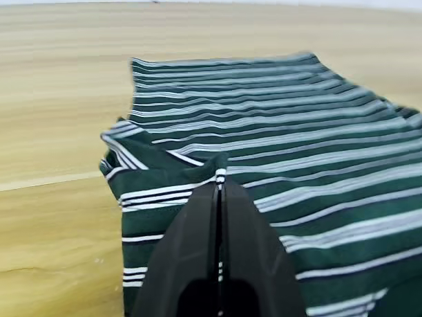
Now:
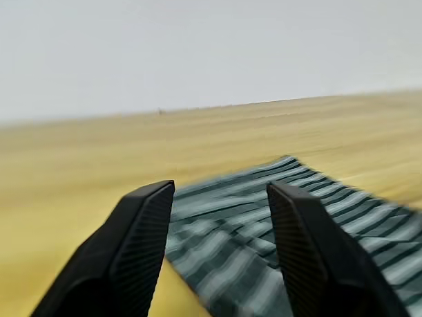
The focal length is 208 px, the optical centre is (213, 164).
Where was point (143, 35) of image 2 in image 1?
out of view
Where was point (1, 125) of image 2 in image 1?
out of view
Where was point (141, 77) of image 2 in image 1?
out of view
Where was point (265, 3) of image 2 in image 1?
out of view
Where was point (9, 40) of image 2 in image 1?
out of view
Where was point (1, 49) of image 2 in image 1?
out of view
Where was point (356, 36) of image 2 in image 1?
out of view
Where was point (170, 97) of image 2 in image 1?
out of view
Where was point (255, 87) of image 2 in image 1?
out of view
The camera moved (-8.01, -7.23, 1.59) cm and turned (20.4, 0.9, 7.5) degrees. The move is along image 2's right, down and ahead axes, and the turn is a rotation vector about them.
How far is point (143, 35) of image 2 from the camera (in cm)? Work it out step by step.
Match in image 1: out of view, so can't triangulate
Depth ≈ 52.0 cm
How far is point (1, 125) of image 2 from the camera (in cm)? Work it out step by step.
Match in image 1: out of view, so can't triangulate
Depth ≈ 51.2 cm
